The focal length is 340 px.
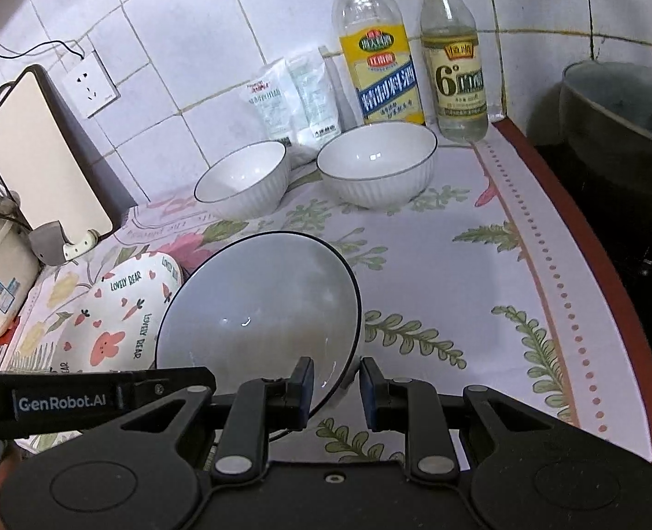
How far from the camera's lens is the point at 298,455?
184mm

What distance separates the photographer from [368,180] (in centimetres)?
30.7

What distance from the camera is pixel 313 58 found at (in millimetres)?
368

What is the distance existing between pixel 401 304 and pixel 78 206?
0.590 meters

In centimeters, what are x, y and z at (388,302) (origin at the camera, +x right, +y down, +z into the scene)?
(4.8, 2.9, 25.9)

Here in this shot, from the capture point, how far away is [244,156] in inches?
16.12

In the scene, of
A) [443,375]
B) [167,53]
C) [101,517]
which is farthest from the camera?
[167,53]

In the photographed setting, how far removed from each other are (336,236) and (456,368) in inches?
6.83

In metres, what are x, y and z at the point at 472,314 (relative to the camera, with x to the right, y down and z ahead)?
(0.105, 0.034, 0.228)

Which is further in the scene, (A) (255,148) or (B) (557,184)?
(A) (255,148)

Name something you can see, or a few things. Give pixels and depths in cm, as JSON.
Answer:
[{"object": "floral tablecloth", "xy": [455, 264], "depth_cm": 26.4}]

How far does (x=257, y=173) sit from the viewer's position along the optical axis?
41.8cm

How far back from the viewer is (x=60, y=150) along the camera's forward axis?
43.5 cm

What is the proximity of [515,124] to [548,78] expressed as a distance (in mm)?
92

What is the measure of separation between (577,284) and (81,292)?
61.9 centimetres

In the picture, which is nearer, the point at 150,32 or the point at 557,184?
the point at 557,184

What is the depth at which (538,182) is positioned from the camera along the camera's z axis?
0.297 metres

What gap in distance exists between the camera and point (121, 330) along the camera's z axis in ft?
1.002
